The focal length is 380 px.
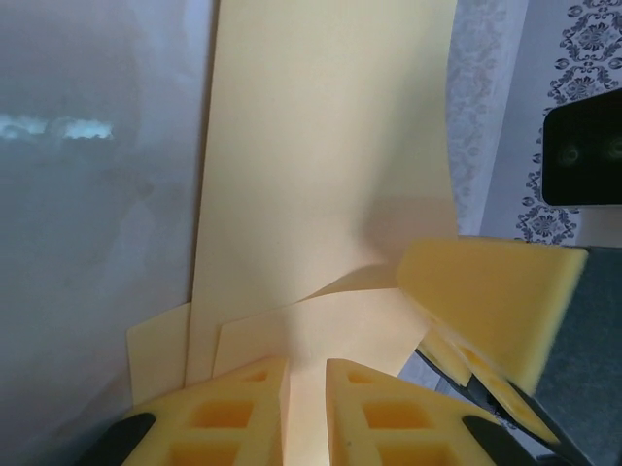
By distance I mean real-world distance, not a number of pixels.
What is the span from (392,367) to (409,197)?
5.6 cm

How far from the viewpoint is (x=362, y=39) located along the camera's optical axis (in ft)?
0.290

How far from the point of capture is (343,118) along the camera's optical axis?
9.0 centimetres

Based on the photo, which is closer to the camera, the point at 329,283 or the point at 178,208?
the point at 178,208

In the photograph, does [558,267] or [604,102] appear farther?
[604,102]

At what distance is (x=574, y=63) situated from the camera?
47.5 centimetres

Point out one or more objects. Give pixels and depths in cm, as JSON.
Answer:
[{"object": "paper", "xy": [321, 166], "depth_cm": 8.9}]

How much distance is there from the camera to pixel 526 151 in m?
0.517

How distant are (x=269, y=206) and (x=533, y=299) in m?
0.054

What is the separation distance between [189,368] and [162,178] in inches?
1.51

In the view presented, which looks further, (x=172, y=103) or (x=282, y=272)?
(x=282, y=272)

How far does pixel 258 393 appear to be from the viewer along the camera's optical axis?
7.1 centimetres

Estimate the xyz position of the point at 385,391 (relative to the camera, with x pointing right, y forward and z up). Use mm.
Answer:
(15, 71, -29)

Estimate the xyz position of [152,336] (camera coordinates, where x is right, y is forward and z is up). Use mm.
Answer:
(-27, 67, -18)

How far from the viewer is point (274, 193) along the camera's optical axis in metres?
0.082

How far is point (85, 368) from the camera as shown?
0.188ft

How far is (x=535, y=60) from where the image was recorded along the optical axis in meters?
0.490

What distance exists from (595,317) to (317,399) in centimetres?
6.7
